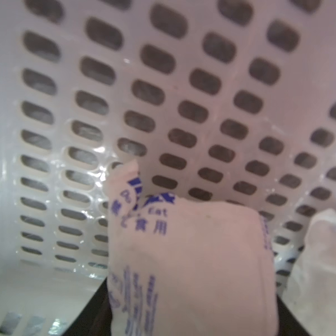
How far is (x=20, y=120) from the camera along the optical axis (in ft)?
0.228

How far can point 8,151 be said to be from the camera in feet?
0.247

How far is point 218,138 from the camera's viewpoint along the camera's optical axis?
7.0 centimetres

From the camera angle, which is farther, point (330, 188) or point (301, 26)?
point (330, 188)

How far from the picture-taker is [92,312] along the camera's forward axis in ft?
0.217

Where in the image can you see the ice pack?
(187, 262)

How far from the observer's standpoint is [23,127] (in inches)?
2.78

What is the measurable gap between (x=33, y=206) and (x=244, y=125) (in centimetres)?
9.5

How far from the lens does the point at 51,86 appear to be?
63mm

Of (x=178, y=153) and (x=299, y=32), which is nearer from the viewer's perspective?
(x=299, y=32)

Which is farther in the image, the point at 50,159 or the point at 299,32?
the point at 50,159

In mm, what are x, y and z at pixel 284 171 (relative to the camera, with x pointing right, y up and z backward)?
(49, -1, -75)

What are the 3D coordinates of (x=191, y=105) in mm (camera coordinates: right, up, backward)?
(8, 20, -64)

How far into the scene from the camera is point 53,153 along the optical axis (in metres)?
0.075

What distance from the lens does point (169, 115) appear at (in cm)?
6.6

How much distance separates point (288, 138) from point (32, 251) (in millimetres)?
135

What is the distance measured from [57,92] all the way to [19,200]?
0.052 m

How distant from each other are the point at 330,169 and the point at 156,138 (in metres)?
0.073
